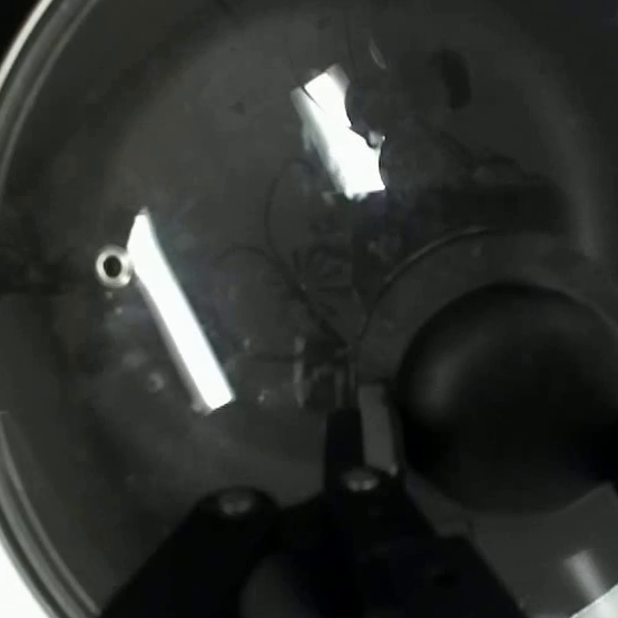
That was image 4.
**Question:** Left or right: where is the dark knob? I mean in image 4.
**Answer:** right

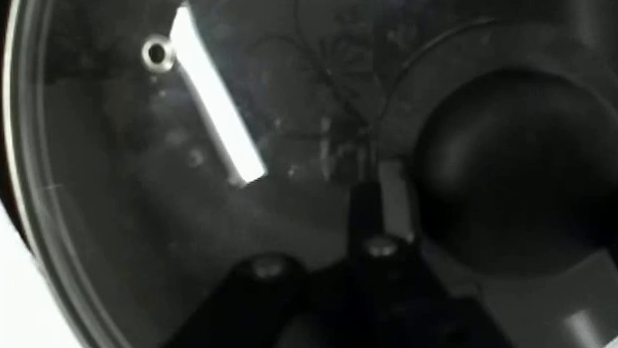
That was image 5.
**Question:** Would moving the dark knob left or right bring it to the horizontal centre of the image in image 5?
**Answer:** left

